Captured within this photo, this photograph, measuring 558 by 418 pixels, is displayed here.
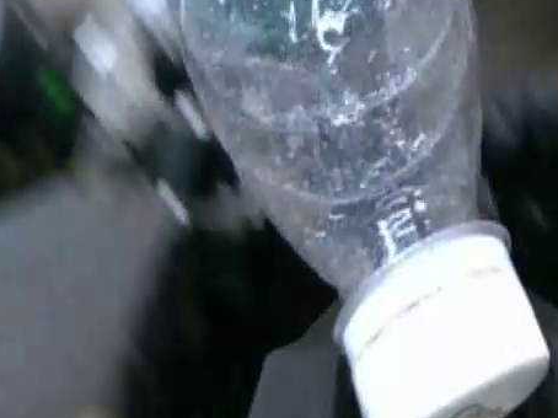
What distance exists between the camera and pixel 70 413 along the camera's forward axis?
2.238ft

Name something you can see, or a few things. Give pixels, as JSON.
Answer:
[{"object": "clear bottle", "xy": [330, 80]}]

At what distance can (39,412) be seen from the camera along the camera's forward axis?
0.669 m

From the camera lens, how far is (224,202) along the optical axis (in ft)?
1.073

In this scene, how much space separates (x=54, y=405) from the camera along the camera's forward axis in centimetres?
67.2
